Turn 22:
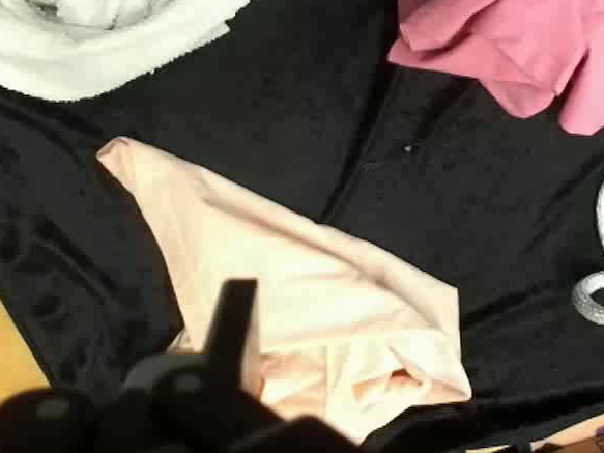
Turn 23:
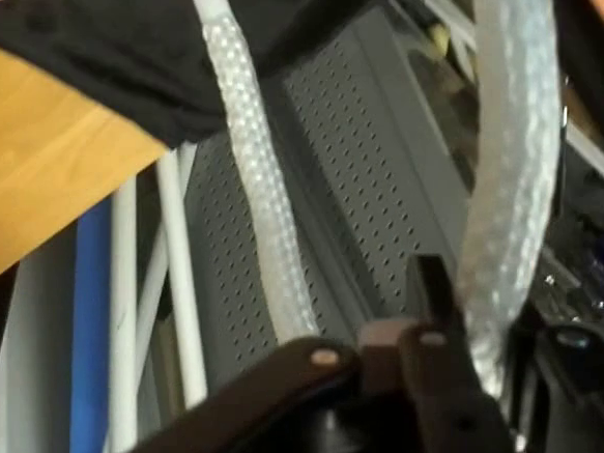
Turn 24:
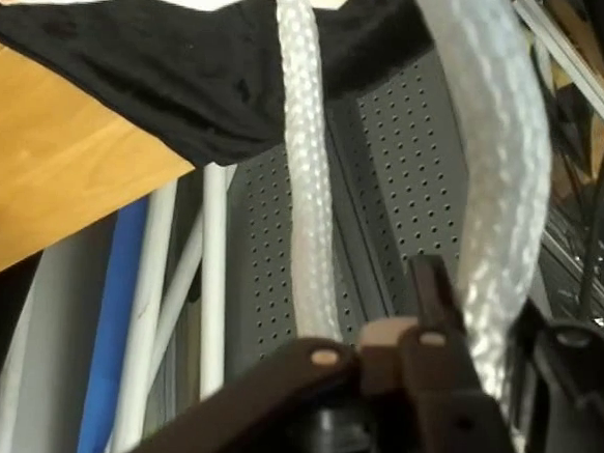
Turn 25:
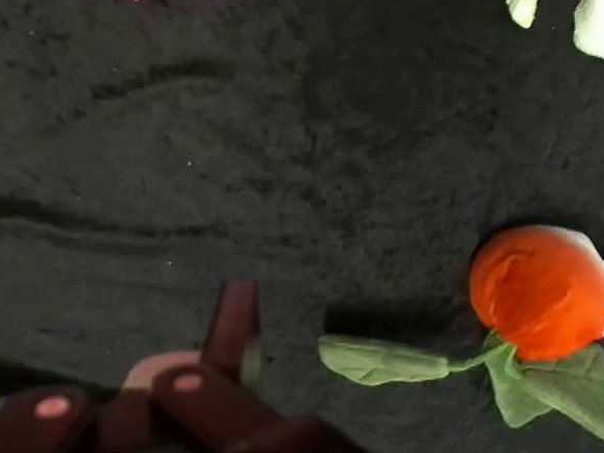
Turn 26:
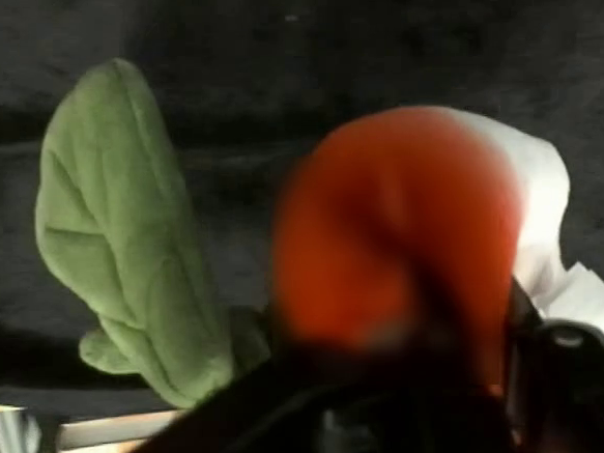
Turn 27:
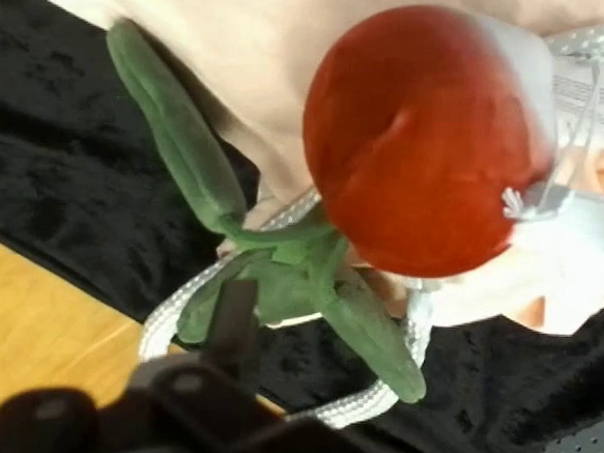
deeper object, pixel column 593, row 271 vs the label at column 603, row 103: pixel column 593, row 271
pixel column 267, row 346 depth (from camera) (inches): 15
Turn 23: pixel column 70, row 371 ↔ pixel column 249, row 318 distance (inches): 16
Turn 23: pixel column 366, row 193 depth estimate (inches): 47
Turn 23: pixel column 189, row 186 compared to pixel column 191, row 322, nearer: pixel column 191, row 322
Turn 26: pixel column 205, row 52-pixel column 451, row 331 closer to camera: pixel column 451, row 331
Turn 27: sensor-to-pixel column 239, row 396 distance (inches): 4
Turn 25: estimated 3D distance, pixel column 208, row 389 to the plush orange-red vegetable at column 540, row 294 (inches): 15
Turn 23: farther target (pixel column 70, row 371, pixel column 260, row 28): pixel column 70, row 371
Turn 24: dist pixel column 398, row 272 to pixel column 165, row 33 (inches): 29
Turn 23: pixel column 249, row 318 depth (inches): 45
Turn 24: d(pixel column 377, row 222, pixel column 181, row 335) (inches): 14
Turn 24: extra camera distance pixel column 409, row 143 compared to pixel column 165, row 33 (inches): 31
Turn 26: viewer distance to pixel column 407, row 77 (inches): 12
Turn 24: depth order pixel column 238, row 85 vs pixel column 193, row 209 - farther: pixel column 193, row 209
